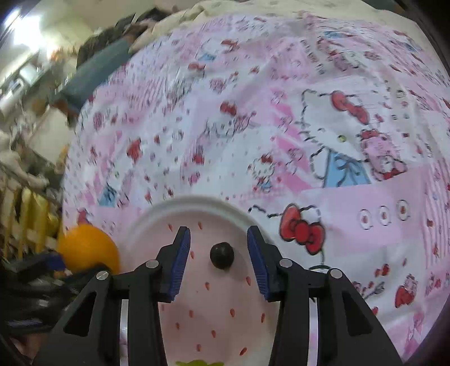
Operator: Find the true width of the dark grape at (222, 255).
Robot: 2.3 centimetres
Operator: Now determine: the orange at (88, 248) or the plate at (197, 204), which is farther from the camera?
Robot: the plate
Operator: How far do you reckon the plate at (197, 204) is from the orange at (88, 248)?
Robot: 11.0 centimetres
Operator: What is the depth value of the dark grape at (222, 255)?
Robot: 14.5 centimetres
